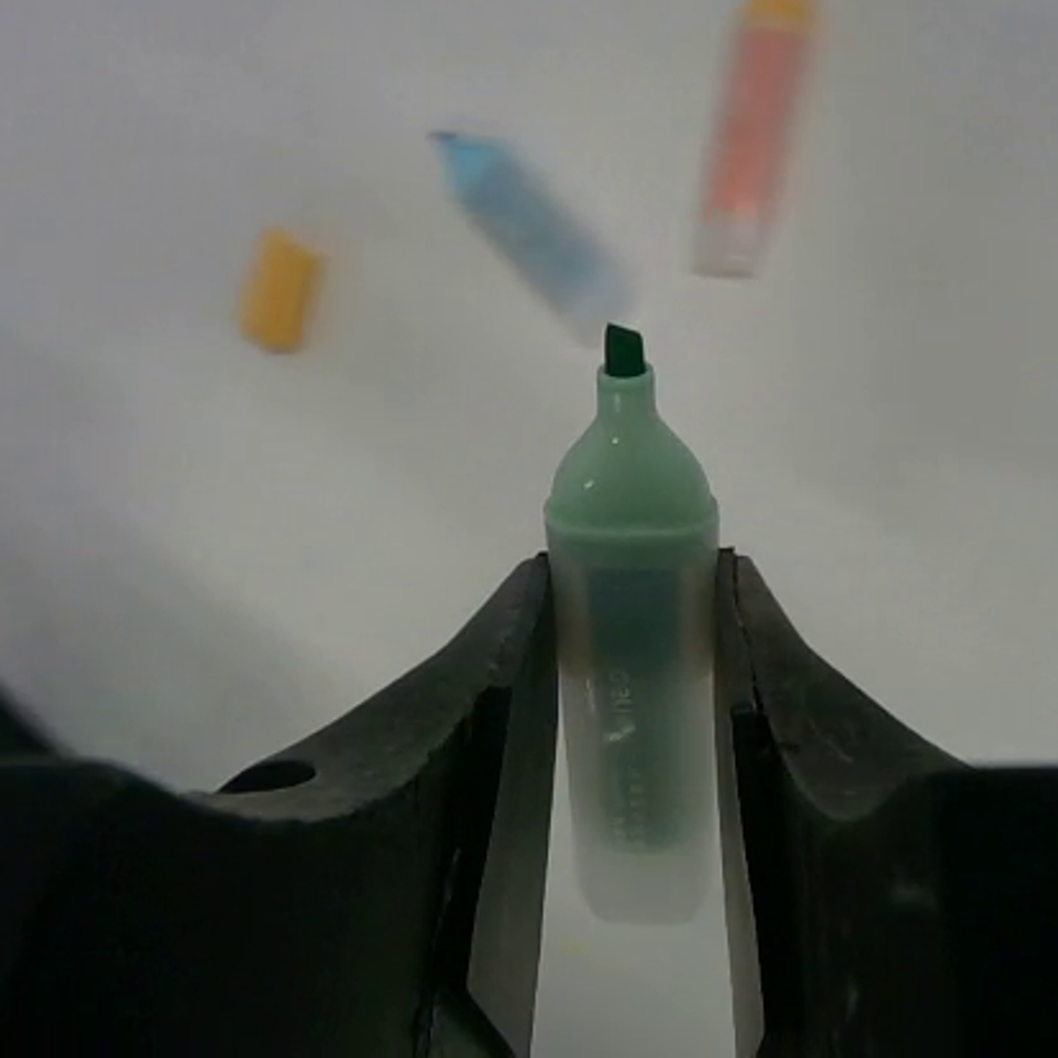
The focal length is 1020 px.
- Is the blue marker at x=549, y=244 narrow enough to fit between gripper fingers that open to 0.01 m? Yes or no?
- No.
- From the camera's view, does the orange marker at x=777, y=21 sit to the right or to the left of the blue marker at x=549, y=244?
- Right.
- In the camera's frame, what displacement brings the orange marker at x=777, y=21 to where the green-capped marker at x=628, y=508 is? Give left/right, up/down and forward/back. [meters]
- 0.037 m to the left, 0.139 m down, 0.175 m back.
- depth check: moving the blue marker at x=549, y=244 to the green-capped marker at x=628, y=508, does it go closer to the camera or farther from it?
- Closer.
